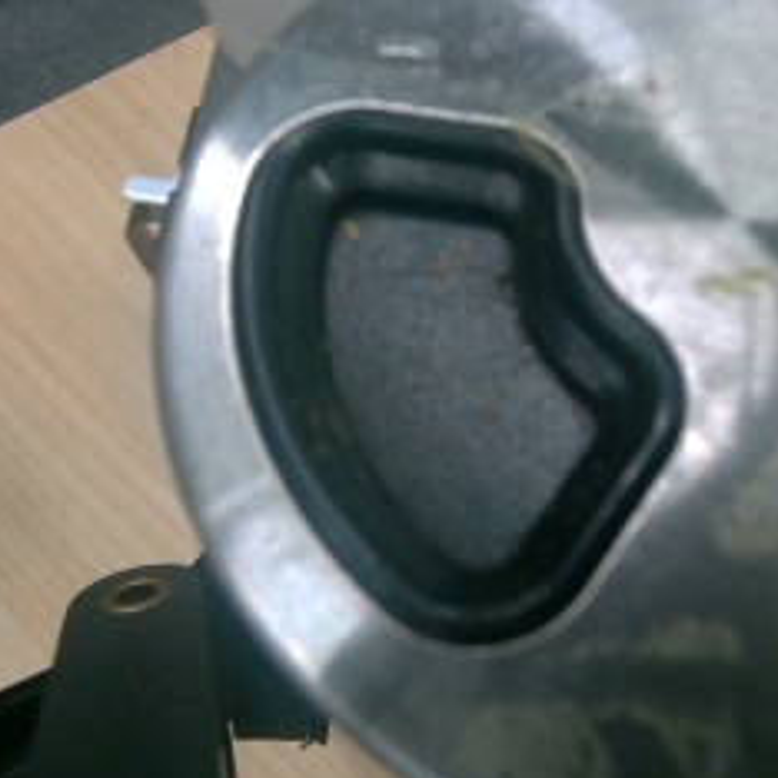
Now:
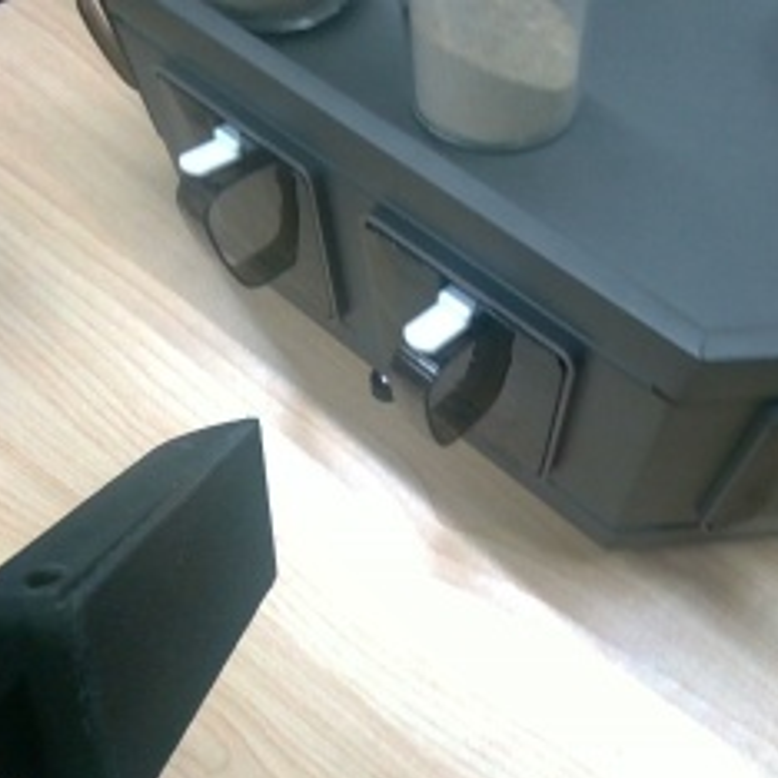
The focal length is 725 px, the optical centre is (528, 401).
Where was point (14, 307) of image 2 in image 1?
[25, 537]
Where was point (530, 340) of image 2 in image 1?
out of view
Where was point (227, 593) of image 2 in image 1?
on the gripper
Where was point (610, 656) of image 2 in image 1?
out of view
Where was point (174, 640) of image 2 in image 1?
on the gripper
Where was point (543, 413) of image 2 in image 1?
out of view
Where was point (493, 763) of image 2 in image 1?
out of view
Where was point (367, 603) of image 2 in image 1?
out of view
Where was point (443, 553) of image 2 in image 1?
out of view
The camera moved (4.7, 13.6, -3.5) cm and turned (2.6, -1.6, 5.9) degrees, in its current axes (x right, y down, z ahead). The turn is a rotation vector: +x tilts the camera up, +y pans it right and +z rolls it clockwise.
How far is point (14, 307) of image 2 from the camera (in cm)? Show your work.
Same point in image 1: (25, 537)
Lens distortion: small
With the camera's turn undone = (25, 537) rotated by (-2.6, 1.6, -5.9) degrees = (67, 618)
Shift in y = 618 - 307 = 311 px
Pixels from centre = 618 - 401 = 217 px
Depth = (focal length · move down - pixels from centre · move ahead) / shift = (725 · 13.6 - 217 · (-3.5)) / 311 = (9860 - (-759.5)) / 311 = 10619.5 / 311 = 34.1 cm
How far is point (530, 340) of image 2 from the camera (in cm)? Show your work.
Same point in image 1: out of view, so can't triangulate
Depth by eye ≈ 20.0 cm
